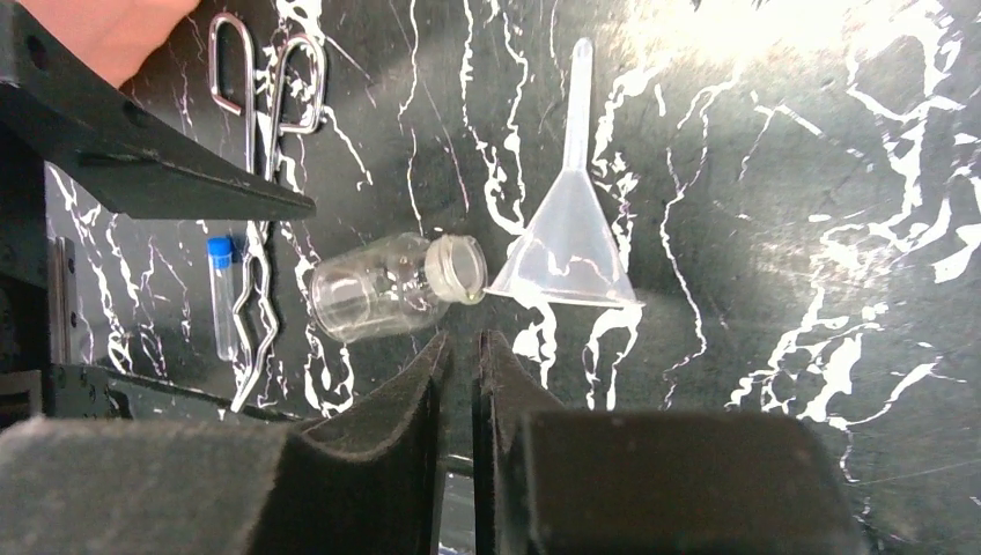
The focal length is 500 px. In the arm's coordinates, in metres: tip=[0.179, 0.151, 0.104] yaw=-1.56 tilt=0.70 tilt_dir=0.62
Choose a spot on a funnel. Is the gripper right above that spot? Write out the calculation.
Funnel: at (563, 268)
Where the gripper would land: (556, 263)
Gap right in the picture: about 0.004 m
Gap up in the picture: about -0.003 m
Picture right, in the arm's axes = (cos(yaw), sin(yaw)) = (cos(-1.56), sin(-1.56)) = (0.011, -1.000)
Picture up, in the arm's axes = (-sin(yaw), cos(yaw)) = (1.000, 0.011)
Move = gap right * picture right + gap up * picture up = 0.004 * (0.011, -1.000) + (-0.003) * (1.000, 0.011) = (-0.003, -0.004) m
Target = tip + move = (0.179, 0.151) + (-0.003, -0.004) = (0.176, 0.147) m
Length of the move = sqrt((-0.003)^2 + (-0.004)^2) = 0.005 m
Lined up (within 0.02 m)? 0.005 < 0.02, so yes
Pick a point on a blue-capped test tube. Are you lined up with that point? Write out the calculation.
Blue-capped test tube: at (219, 243)
Where the gripper would land: (556, 263)
Gap right in the picture: about -0.208 m
Gap up in the picture: about -0.011 m (as if seen from straight overhead; perspective puts the point's pixel above the landing spot)
Picture right, in the arm's axes = (cos(yaw), sin(yaw)) = (cos(-1.56), sin(-1.56)) = (0.011, -1.000)
Picture up, in the arm's axes = (-sin(yaw), cos(yaw)) = (1.000, 0.011)
Move = gap right * picture right + gap up * picture up = -0.208 * (0.011, -1.000) + (-0.011) * (1.000, 0.011) = (-0.013, 0.208) m
Target = tip + move = (0.179, 0.151) + (-0.013, 0.208) = (0.166, 0.359) m
Length of the move = sqrt((-0.013)^2 + 0.208^2) = 0.208 m
Lined up (within 0.02 m)? 0.208 >= 0.02, so no
